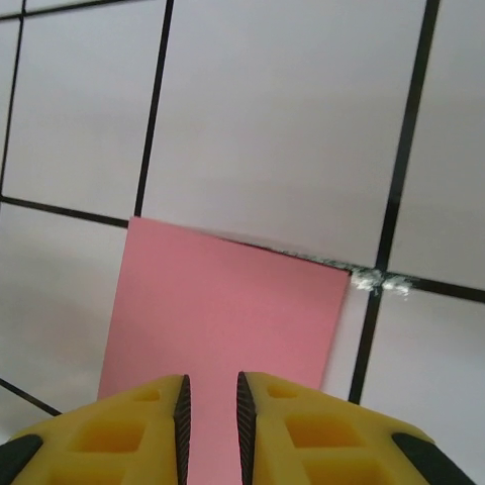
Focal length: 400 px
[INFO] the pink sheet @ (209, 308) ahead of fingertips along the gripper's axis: 6.1 centimeters
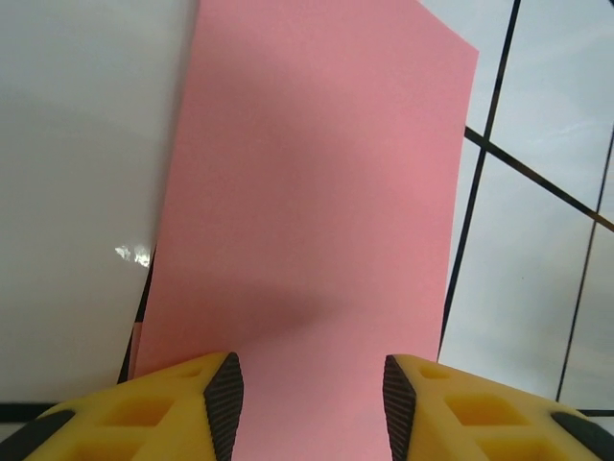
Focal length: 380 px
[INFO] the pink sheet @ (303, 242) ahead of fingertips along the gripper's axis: 2.2 centimeters
